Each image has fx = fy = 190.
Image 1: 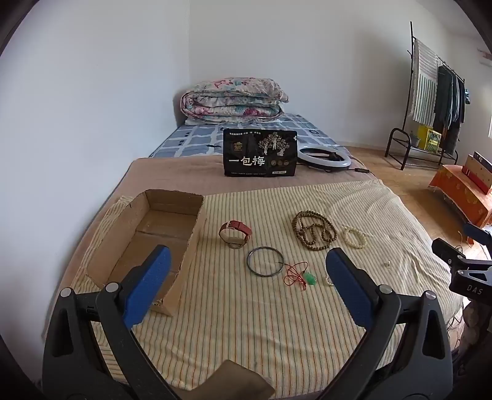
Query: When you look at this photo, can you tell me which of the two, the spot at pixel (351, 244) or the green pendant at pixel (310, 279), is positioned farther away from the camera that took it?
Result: the spot at pixel (351, 244)
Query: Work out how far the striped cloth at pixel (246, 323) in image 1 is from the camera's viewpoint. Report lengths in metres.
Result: about 0.244 m
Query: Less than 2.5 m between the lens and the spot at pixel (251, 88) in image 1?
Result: yes
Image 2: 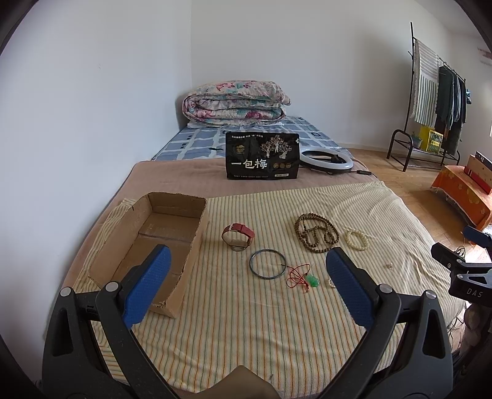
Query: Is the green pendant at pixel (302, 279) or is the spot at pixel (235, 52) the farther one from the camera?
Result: the spot at pixel (235, 52)
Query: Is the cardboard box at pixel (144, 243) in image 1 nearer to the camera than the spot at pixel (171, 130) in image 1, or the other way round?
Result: the cardboard box at pixel (144, 243) in image 1
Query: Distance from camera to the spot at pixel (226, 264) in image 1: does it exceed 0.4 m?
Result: no
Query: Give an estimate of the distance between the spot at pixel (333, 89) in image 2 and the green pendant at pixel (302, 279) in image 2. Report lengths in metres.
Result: about 1.876 m
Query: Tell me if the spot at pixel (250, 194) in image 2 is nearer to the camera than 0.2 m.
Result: no
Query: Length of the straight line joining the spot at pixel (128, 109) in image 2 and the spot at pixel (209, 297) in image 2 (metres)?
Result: about 0.721 m
